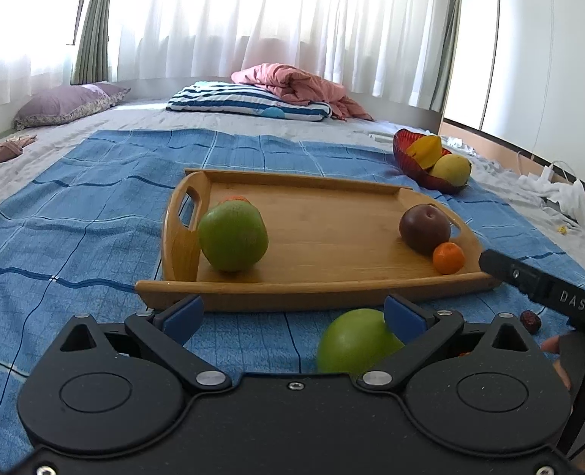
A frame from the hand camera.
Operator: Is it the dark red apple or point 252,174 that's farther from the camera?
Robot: Point 252,174
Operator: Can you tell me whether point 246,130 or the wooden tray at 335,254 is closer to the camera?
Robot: The wooden tray at 335,254
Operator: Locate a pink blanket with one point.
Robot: 297,83
